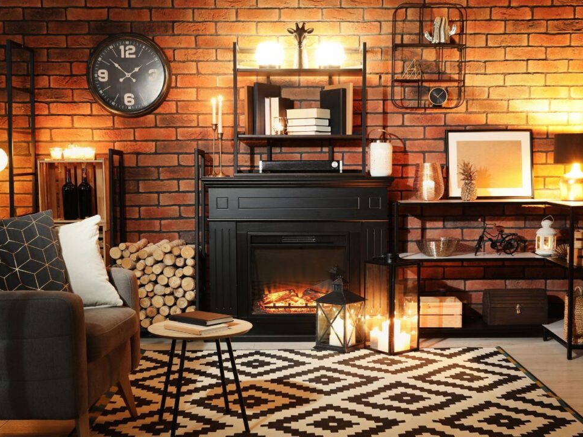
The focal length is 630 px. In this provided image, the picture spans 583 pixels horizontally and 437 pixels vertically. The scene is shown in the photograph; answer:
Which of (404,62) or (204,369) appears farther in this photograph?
(404,62)

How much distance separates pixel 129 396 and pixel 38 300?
0.77 meters

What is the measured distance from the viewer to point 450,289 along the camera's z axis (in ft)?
14.2

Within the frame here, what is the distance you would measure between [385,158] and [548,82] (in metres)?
1.28

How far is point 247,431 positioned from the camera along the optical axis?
2502mm

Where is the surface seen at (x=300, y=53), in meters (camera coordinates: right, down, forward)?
(0.06, -1.06, 4.08)

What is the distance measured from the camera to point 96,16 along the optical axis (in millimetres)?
4211

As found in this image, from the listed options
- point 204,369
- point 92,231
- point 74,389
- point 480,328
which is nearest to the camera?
point 74,389

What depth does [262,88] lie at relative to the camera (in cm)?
412

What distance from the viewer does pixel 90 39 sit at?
13.9ft

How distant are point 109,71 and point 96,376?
2488 mm

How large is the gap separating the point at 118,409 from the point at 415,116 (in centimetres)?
267

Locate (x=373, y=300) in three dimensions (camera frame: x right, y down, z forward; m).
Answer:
(0.49, 0.49, 3.81)

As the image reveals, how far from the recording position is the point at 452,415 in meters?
2.69

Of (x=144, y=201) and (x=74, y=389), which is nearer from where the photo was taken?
(x=74, y=389)

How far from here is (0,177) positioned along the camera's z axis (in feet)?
14.1

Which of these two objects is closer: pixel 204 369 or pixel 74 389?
pixel 74 389

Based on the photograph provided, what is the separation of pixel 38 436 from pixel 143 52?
8.48 feet

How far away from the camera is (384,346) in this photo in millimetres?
3648

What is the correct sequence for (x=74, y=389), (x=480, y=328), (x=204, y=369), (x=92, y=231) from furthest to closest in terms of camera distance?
(x=480, y=328) → (x=204, y=369) → (x=92, y=231) → (x=74, y=389)

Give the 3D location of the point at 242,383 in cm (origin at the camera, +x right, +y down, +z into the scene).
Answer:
(-24, 82, 315)

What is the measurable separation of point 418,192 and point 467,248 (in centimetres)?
50

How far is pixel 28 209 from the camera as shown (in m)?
4.32
